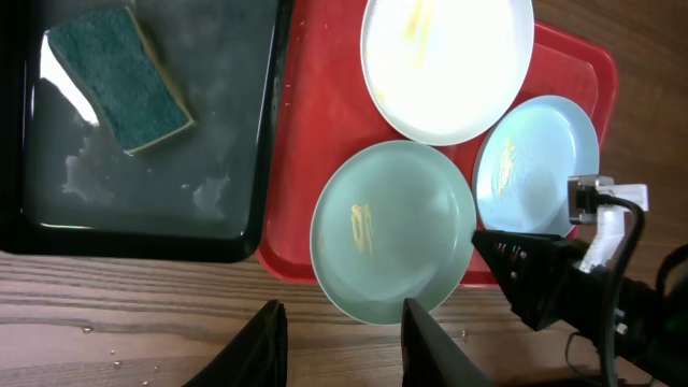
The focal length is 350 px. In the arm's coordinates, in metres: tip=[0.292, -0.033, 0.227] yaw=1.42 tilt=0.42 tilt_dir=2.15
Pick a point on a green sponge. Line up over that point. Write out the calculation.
Green sponge: at (99, 44)
Going straight down, the gripper lands at: (262, 187)
Offset right in the picture ≈ -0.108 m
Offset up in the picture ≈ 0.107 m
Picture right, in the arm's axes = (cos(yaw), sin(yaw)) = (cos(1.42), sin(1.42)) = (0.150, 0.989)
Picture up, in the arm's axes = (-sin(yaw), cos(yaw)) = (-0.989, 0.150)
Move = offset right · picture right + offset up · picture up = -0.108 · (0.150, 0.989) + 0.107 · (-0.989, 0.150) = (-0.122, -0.091) m
New position = tip + move = (0.292, -0.033) + (-0.122, -0.091) = (0.170, -0.124) m
Distance to move = √((-0.122)² + (-0.091)²) = 0.152 m
Lined up already (within 0.02 m)? 0.152 ≥ 0.02, so no
